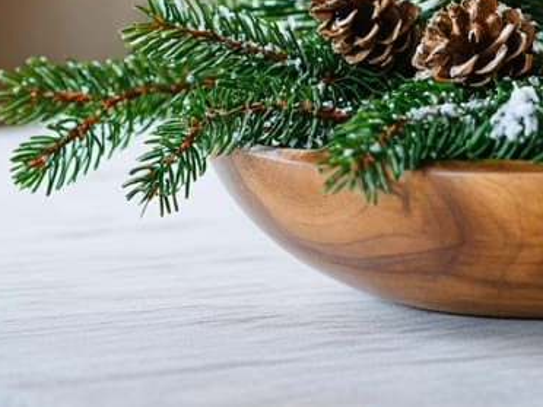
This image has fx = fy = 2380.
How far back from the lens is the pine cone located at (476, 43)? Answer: 1.218 m.
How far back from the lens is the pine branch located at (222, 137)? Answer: 1.227 m.
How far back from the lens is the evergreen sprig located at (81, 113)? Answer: 1.268 m.
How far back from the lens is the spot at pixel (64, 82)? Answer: 1.275 m.
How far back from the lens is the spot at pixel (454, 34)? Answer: 1.223 m.
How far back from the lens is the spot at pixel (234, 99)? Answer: 1.236 m.
